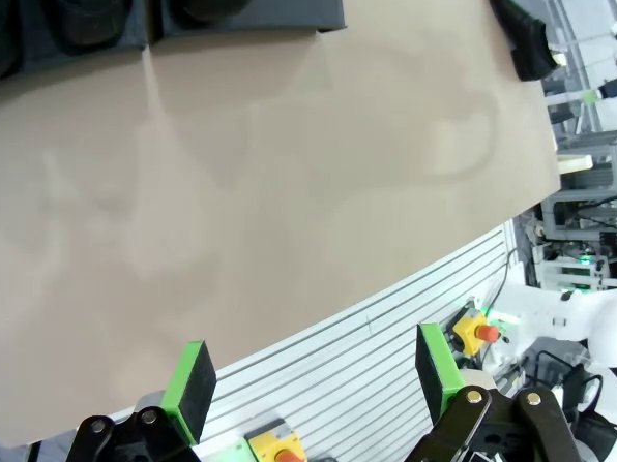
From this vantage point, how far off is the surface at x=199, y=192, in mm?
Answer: 383 mm
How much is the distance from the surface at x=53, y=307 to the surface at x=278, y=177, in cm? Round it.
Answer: 28 cm
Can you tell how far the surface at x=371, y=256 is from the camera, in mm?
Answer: 498 mm
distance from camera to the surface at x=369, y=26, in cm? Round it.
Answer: 49 cm
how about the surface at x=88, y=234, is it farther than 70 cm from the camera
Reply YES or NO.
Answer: NO
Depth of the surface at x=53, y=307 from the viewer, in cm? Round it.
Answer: 31 cm
